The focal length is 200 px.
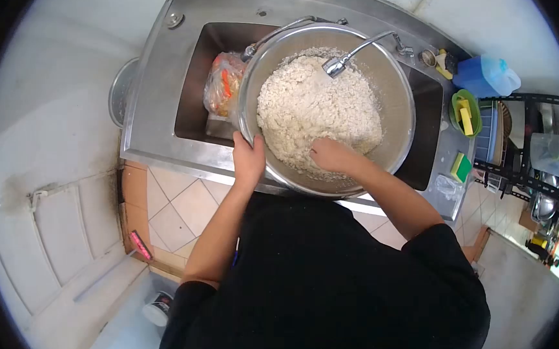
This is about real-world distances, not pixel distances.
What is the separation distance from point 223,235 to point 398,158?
47.0 centimetres

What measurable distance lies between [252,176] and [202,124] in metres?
0.564

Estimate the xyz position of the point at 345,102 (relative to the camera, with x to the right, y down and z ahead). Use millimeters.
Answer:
(183, -200, 504)

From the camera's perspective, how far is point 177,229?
1.651 metres

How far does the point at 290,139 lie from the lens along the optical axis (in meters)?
0.569

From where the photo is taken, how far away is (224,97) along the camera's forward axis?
782 mm

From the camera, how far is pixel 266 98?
520 mm

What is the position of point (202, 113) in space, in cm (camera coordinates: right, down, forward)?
(-34.6, -27.2, 81.5)

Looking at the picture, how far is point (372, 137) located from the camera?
0.558 m

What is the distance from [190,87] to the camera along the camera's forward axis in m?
0.649

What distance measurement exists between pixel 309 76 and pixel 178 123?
0.489 meters

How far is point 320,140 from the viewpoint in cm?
47.5

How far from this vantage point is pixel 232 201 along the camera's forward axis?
1.335ft

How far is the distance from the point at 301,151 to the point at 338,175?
0.429 ft

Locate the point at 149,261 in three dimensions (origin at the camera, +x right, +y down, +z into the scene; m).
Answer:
(-1.474, 0.974, 1.718)

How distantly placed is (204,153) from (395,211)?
1.951 feet

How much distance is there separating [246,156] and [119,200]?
205.4 cm

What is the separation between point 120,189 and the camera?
160.1 centimetres
